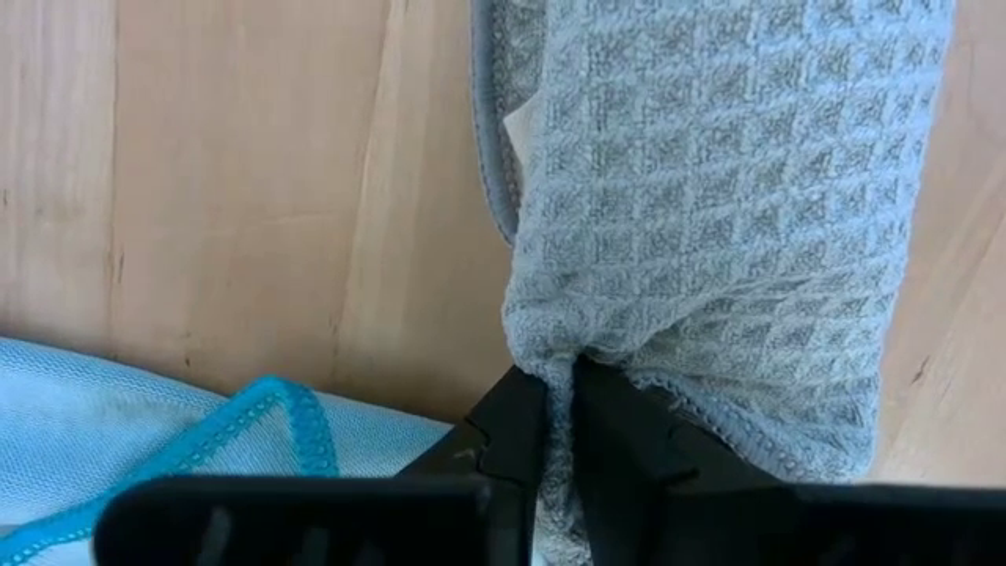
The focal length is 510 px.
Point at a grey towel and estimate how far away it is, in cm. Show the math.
Location: (714, 203)
Edge pixels: (510, 282), (899, 282)
Span in pixels = 899 - 510 = 389 px
Physical span ≈ 6.9 cm
Distance from the camera = focal length × physical span / span in pixels = 510 × 6.9 / 389 = 9.0 cm
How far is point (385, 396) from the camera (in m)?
0.111
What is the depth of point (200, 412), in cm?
10.7
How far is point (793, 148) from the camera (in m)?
0.081
